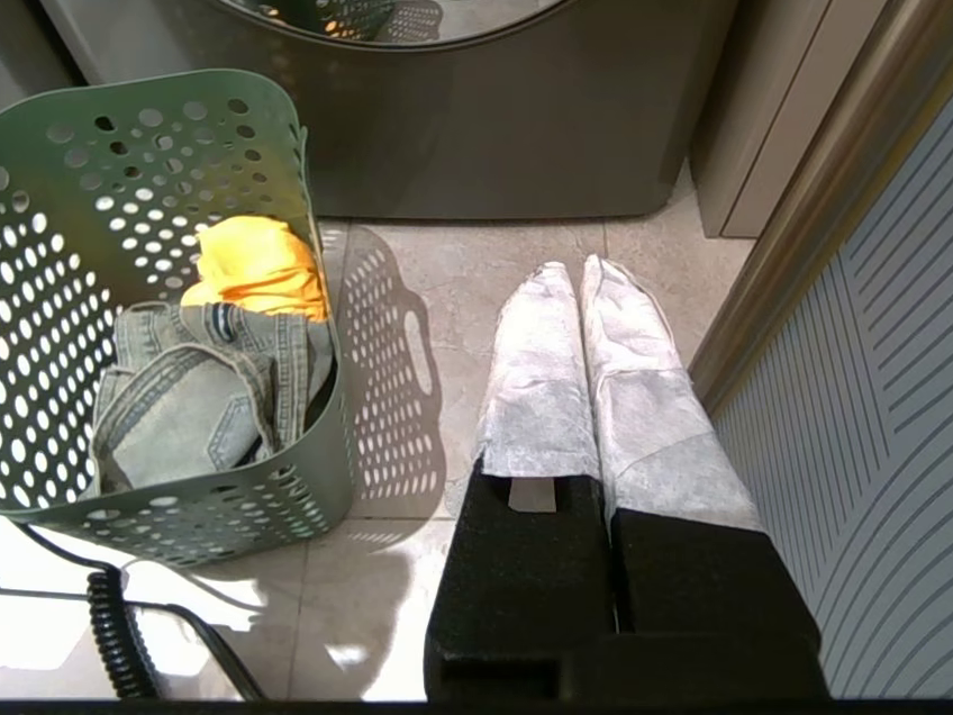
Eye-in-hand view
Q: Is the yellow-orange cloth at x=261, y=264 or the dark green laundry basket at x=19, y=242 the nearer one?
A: dark green laundry basket
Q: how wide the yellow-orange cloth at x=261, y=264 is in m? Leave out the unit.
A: 0.129
